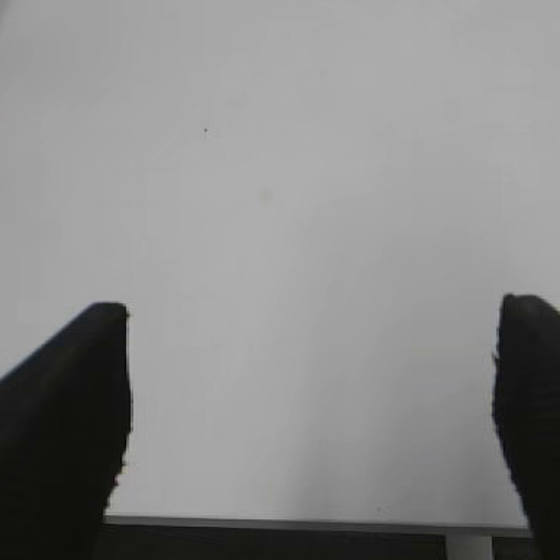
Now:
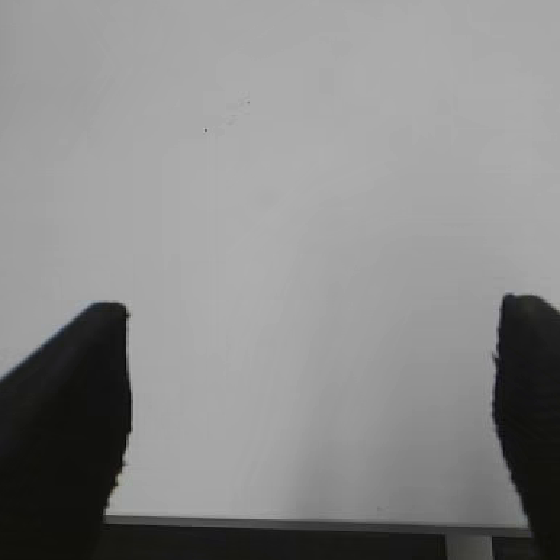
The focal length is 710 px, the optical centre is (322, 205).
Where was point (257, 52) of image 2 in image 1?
[257, 53]
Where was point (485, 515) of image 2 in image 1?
[484, 515]
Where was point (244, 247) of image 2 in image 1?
[244, 247]
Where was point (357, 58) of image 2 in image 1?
[357, 59]
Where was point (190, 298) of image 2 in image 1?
[191, 298]
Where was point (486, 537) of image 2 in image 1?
[486, 537]
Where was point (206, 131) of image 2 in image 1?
[206, 131]
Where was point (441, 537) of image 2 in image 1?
[441, 538]
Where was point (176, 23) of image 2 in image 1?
[176, 24]
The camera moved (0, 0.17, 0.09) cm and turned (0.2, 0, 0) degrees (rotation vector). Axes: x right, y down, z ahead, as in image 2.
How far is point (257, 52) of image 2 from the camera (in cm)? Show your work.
In image 1: (257, 53)
Lens distortion: small
Without the rotation = (257, 53) rotated by (-0.2, 0, 0) degrees = (257, 56)
Shift in y = 56 - 52 = 4 px, too small to triangulate
Estimated depth ≈ 51.7 cm
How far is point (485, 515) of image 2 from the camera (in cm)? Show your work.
In image 1: (484, 515)
Lens distortion: small
Without the rotation = (484, 515) rotated by (-0.2, 0, 0) degrees = (484, 518)
Shift in y = 518 - 515 = 3 px, too small to triangulate
Estimated depth ≈ 32.9 cm
